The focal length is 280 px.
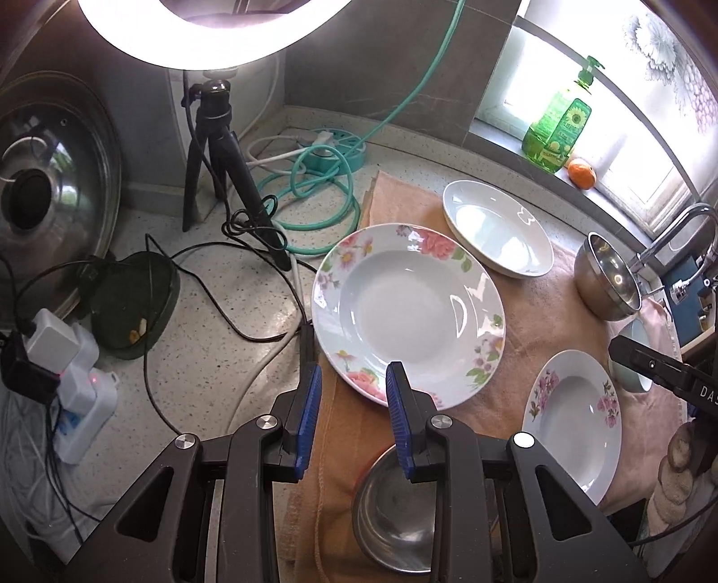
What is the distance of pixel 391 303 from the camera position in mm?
258

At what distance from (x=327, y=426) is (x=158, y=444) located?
17.2 centimetres

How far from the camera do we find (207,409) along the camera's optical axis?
0.216 metres

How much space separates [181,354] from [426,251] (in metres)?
0.272

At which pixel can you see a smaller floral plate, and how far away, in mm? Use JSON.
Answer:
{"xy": [577, 415], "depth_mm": 219}

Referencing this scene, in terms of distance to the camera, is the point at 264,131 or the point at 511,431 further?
the point at 264,131

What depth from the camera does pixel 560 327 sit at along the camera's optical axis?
11.10 inches

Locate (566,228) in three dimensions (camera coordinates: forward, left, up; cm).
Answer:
(47.7, -48.7, 16.0)

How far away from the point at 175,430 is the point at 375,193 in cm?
34.6

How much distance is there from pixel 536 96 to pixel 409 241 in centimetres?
54.5

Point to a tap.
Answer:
[663,237]

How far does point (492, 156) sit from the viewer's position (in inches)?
17.34

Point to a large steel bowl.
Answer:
[606,278]

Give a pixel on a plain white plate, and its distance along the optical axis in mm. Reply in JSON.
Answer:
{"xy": [496, 233], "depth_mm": 345}

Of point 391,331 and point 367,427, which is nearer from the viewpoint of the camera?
point 367,427

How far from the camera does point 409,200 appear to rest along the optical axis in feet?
1.134

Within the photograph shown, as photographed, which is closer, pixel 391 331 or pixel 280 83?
pixel 391 331

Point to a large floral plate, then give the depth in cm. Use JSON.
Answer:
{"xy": [409, 314], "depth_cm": 25.5}

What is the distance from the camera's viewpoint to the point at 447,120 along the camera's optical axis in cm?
40.9

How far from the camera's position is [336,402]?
20.7cm

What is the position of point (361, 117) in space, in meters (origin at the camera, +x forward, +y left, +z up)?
(0.441, -0.014, 0.341)

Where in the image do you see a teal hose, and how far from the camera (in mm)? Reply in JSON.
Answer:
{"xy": [349, 191], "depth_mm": 352}

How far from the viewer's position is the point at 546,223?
0.462 m
